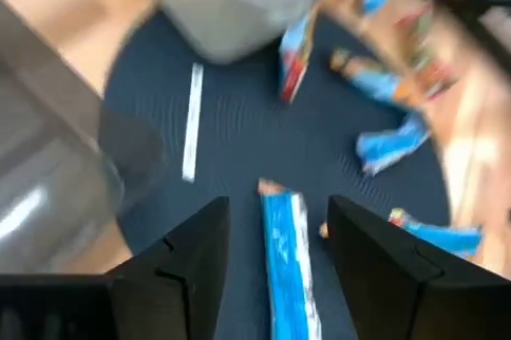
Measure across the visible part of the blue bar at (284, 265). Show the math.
Physical size ≈ 3.1 cm
Opposite edges: (267, 267), (310, 264)
Apparent size = √((310 - 267)² + (267 - 264)²) = 43 px
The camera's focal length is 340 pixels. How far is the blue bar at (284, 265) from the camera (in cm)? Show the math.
Depth = focal length · physical size / apparent size = 340 · 3.1 / 43 = 24.5 cm
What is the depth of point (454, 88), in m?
0.494
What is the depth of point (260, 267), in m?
0.252
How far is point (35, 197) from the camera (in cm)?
20.3
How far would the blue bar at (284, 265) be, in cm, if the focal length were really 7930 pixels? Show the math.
Depth = focal length · physical size / apparent size = 7930 · 3.1 / 43 = 571.7 cm
